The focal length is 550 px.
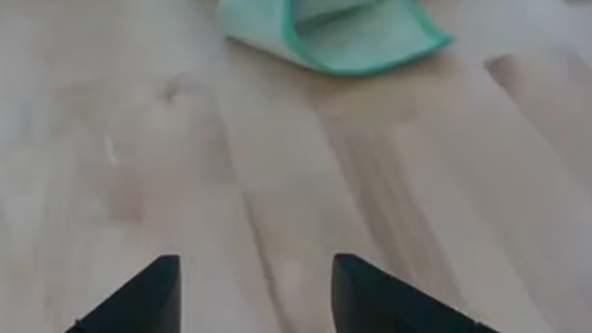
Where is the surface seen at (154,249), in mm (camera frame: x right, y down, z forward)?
(-63, 37, 236)

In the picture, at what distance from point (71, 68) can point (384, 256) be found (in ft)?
0.725

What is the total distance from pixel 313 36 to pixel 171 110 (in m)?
0.096

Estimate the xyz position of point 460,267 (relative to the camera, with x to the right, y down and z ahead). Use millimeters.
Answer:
(64, 41, 229)

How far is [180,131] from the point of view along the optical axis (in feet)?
0.938

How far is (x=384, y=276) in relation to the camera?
0.097 meters

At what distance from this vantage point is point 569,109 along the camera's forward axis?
290mm

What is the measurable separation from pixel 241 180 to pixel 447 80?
0.411ft

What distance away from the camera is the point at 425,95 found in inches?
11.76

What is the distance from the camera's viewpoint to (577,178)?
26.0 centimetres

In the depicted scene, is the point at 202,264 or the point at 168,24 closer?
the point at 202,264

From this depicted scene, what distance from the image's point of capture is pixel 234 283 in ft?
0.738

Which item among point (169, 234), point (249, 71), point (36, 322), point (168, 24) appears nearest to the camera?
point (36, 322)

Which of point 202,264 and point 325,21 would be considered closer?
point 202,264

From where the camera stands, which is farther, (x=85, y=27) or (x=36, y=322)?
(x=85, y=27)

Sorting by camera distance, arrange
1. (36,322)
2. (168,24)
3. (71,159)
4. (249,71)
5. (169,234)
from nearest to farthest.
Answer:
1. (36,322)
2. (169,234)
3. (71,159)
4. (249,71)
5. (168,24)

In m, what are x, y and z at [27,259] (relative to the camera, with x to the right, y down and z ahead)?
(-0.122, 0.042, 0.233)

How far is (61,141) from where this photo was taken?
28.3 cm

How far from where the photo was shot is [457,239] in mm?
239

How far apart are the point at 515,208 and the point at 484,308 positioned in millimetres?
52

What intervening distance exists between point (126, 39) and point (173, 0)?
49mm

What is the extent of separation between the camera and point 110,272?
0.228 m

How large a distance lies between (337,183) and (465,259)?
0.209ft
